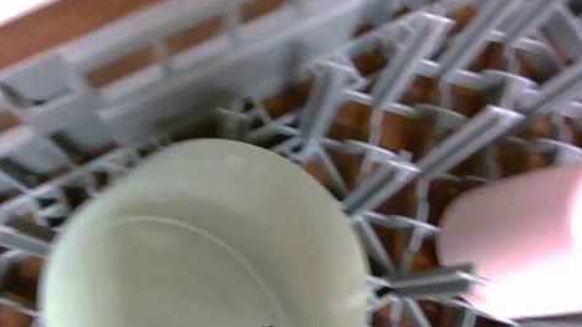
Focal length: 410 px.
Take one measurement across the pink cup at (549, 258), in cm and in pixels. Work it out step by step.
Real size ≈ 6.7 cm
Edges: (536, 170), (557, 313)
Size in the image = sqrt((557 - 536)^2 + (313 - 170)^2) = 145 px
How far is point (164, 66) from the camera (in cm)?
20.3
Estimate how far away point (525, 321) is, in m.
0.225
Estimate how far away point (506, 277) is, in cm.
18.7
